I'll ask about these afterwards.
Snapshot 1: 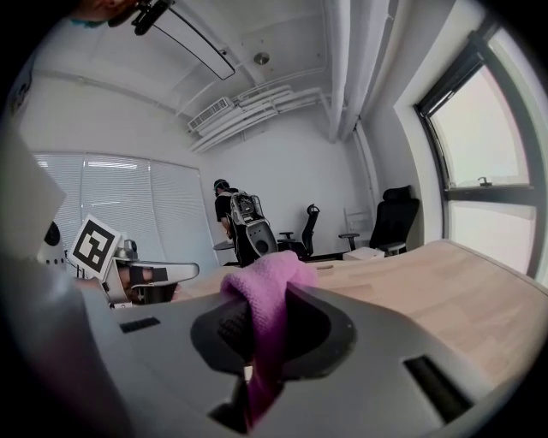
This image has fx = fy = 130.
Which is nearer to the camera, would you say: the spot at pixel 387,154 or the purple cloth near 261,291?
The purple cloth near 261,291

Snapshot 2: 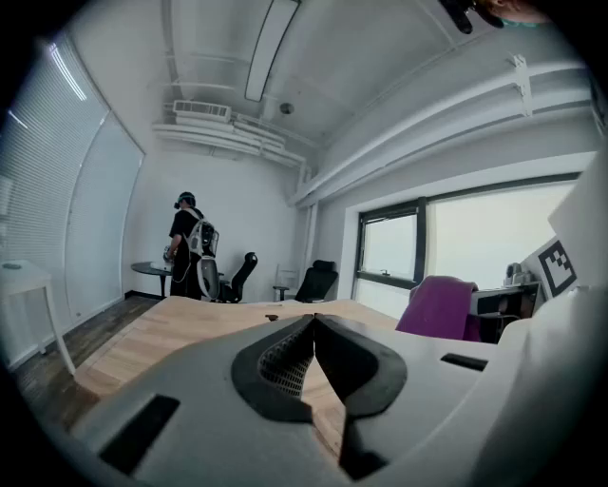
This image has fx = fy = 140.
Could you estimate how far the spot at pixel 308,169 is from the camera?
Approx. 2.48 metres

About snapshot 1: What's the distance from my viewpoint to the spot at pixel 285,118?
Approx. 2.06 metres

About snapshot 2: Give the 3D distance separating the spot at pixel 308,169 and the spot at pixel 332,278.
Approx. 1.96 metres

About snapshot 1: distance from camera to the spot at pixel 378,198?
Approx. 1.39 metres

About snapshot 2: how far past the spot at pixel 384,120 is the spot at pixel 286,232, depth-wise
Approx. 1.42 metres

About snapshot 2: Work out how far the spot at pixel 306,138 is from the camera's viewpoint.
Approx. 2.17 metres

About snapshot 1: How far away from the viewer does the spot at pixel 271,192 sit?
Approx. 2.30 metres

